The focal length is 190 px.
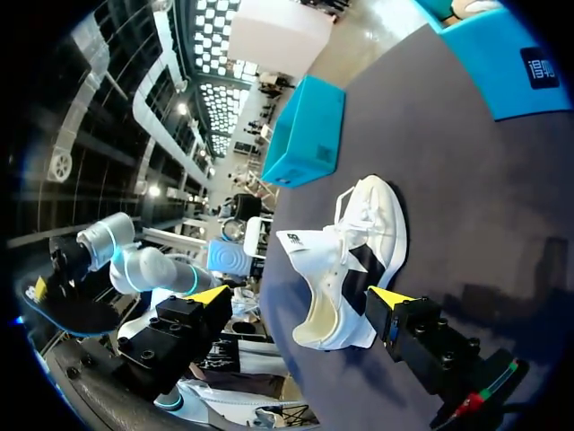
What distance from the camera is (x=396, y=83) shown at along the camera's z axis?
0.286m

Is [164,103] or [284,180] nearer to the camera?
[284,180]

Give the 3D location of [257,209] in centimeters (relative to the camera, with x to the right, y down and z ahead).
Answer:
(-64.1, -17.2, 288.9)

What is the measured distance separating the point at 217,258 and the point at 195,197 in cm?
496.4

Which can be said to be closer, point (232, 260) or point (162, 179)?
point (232, 260)

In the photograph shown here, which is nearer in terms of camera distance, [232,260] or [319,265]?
[319,265]

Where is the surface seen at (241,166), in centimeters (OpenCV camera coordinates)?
(-213.6, -201.5, 661.1)

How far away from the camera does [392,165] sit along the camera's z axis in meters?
0.296

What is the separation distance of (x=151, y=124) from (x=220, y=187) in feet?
11.762

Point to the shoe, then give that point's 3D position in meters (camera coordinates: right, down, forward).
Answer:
[345,260], at (0.060, 0.052, 0.236)

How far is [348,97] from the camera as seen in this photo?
18.79 inches

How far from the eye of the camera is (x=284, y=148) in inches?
31.93

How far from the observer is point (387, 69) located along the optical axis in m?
0.311

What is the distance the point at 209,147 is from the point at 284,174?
776.1 cm

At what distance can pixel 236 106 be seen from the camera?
5741 millimetres

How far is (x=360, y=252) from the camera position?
0.243 m

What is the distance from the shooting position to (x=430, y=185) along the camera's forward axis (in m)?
0.219

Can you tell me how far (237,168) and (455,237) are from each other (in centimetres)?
718.4
